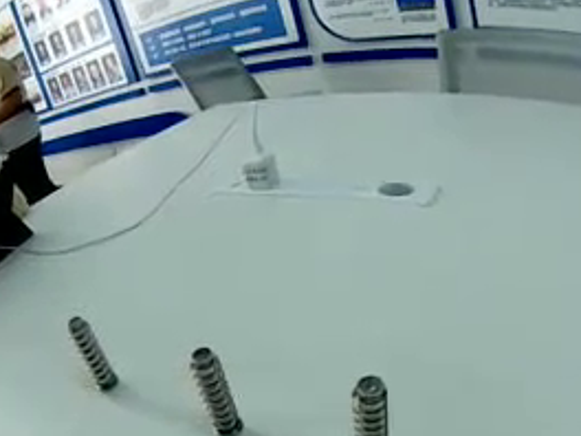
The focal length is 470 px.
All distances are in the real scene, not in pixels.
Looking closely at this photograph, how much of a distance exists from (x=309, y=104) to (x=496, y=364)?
87.5cm

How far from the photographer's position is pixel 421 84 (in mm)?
2101

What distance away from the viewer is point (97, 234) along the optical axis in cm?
56.6

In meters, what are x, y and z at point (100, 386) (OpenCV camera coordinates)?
(-0.131, 0.113, 0.284)

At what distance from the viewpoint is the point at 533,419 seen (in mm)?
207

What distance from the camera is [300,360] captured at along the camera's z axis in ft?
0.929

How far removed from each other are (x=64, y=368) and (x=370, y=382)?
9.96 inches

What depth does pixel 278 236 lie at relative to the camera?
450 mm

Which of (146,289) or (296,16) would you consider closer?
(146,289)

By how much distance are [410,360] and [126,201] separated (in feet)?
1.708

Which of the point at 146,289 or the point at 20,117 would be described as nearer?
the point at 146,289

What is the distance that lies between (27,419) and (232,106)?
3.460 ft

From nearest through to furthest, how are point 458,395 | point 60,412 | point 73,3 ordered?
point 458,395
point 60,412
point 73,3

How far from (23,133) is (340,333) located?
2.427 metres

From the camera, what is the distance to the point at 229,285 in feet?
1.257

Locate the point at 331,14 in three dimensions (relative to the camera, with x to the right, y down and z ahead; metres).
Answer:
(0.226, -1.016, 2.136)

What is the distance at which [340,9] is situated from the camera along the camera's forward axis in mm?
2102

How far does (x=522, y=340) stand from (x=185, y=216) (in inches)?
15.75

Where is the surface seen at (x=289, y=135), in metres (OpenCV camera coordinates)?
(0.001, -0.146, 0.810)

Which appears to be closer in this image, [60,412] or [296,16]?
[60,412]

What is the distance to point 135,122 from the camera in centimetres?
310.4

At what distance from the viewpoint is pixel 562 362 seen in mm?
240

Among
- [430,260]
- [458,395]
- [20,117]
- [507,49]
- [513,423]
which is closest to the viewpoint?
[513,423]
